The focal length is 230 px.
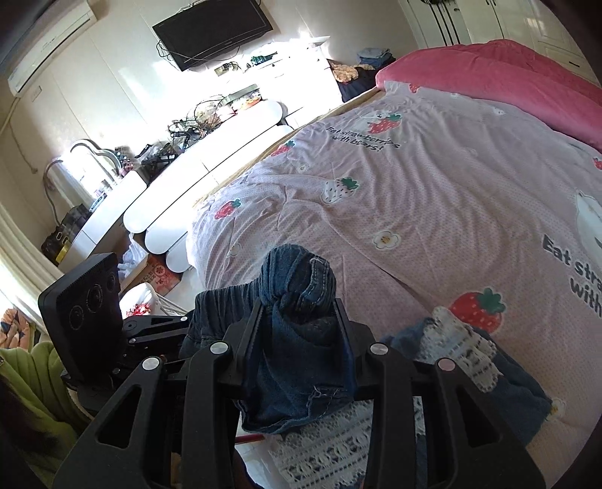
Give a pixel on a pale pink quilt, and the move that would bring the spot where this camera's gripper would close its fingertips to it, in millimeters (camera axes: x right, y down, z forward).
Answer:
(432, 196), offset (196, -113, 164)

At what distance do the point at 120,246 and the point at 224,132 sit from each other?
111.4 centimetres

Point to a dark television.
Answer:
[212, 28]

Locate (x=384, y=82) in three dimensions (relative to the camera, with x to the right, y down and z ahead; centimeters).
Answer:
(32.1, -61.7, 65.8)

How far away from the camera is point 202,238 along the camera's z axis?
19.95 inches

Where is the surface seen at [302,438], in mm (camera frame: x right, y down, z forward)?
(4, 175, 159)

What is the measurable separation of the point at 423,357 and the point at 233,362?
0.147 metres

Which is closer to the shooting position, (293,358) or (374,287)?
(293,358)

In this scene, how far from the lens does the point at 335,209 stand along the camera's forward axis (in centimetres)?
37.2

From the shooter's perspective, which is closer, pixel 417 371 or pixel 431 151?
pixel 417 371

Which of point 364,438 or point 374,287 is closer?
point 364,438

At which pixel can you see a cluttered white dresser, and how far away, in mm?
(211, 143), 1211 mm

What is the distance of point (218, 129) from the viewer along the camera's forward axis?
47.59 inches

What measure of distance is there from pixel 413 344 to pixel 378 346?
0.114 m

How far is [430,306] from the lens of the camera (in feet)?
0.683

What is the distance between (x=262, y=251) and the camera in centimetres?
38.3

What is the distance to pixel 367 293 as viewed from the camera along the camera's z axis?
253mm

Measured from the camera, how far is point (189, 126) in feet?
4.098

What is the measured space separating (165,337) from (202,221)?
1.443 feet

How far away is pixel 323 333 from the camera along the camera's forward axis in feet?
0.328

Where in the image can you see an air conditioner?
(41,49)
